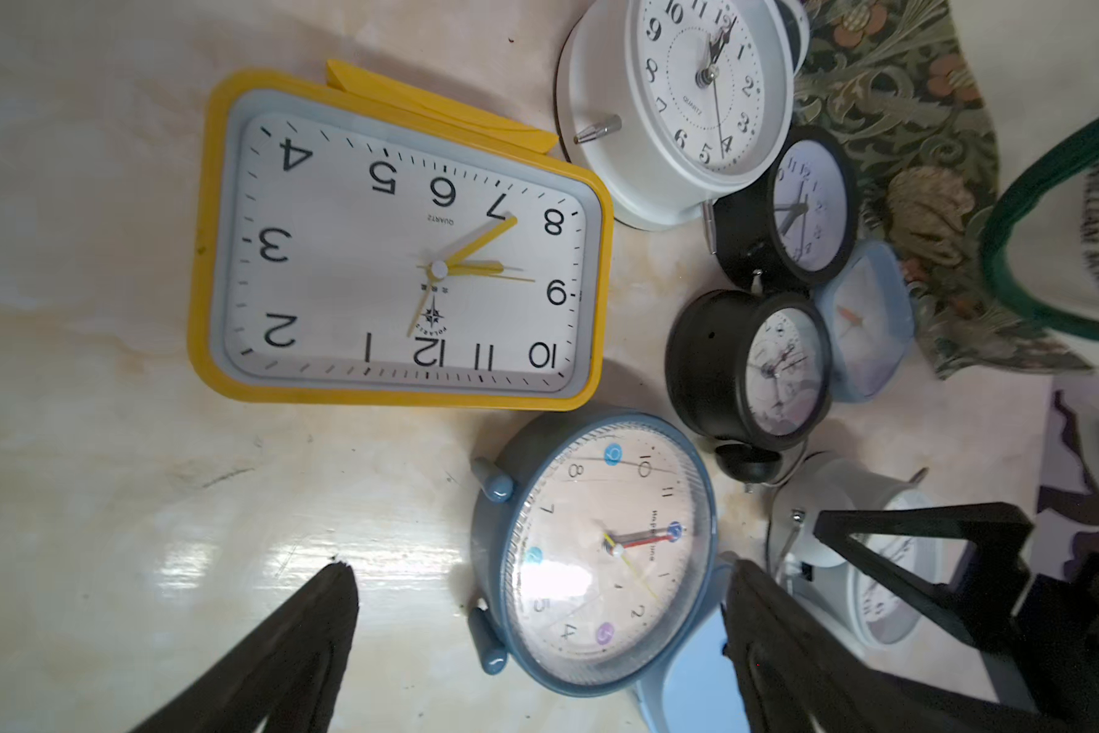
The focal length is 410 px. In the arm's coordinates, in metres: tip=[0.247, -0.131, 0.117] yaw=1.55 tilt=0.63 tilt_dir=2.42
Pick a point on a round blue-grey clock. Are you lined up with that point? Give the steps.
Round blue-grey clock: at (597, 558)
Where the gripper would land if lowered vertically: (436, 469)
Error right in the image ≈ 0.069 m
Error up in the image ≈ -0.041 m
Image right, in the arm's axes = (cos(yaw), sin(yaw)) = (cos(1.55), sin(1.55)) = (0.021, 1.000)
Image up, in the arm's axes = (-sin(yaw), cos(yaw)) = (-1.000, 0.021)
Move = error right × image right + error up × image up = 0.069 × (0.021, 1.000) + (-0.041) × (-1.000, 0.021) = (0.042, 0.068) m
Goal = tip + move = (0.247, -0.131) + (0.042, 0.068) = (0.289, -0.063) m
Distance to move = √(0.042² + 0.068²) = 0.080 m
Lined up (within 0.02 m)? 0.080 ≥ 0.02, so no
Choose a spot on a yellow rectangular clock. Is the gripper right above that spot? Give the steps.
Yellow rectangular clock: at (399, 256)
Where the gripper would land if lowered vertically: (436, 469)
Error right in the image ≈ -0.021 m
Error up in the image ≈ 0.085 m
Image right, in the arm's axes = (cos(yaw), sin(yaw)) = (cos(1.55), sin(1.55)) = (0.021, 1.000)
Image up, in the arm's axes = (-sin(yaw), cos(yaw)) = (-1.000, 0.021)
Move = error right × image right + error up × image up = -0.021 × (0.021, 1.000) + 0.085 × (-1.000, 0.021) = (-0.085, -0.019) m
Goal = tip + move = (0.247, -0.131) + (-0.085, -0.019) = (0.162, -0.150) m
Distance to move = √((-0.085)² + (-0.019)²) = 0.087 m
Lined up (within 0.02 m)? 0.087 ≥ 0.02, so no
